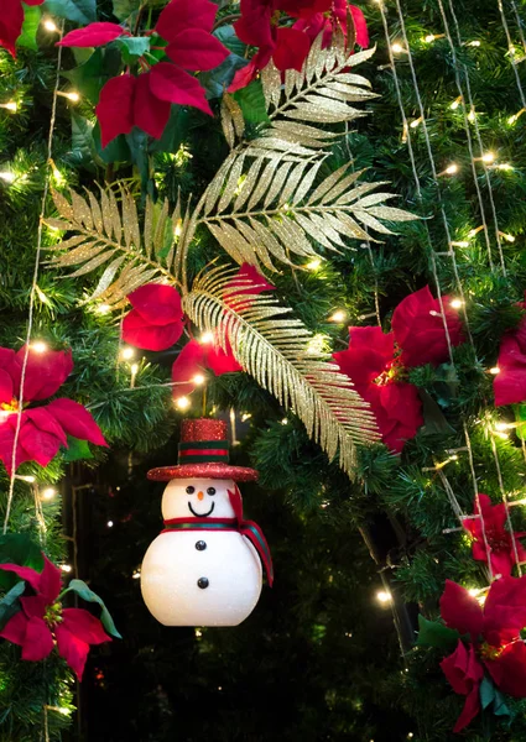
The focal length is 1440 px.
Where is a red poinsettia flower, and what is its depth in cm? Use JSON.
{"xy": [396, 356], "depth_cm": 171.5}
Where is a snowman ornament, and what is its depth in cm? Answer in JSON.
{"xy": [203, 537], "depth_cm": 166.4}
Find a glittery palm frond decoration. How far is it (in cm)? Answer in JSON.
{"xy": [282, 361], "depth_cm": 163.9}
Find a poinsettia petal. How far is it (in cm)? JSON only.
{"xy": [425, 329], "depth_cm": 169.4}
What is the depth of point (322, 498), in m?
1.738
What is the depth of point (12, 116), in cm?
173.4
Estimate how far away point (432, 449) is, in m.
1.688
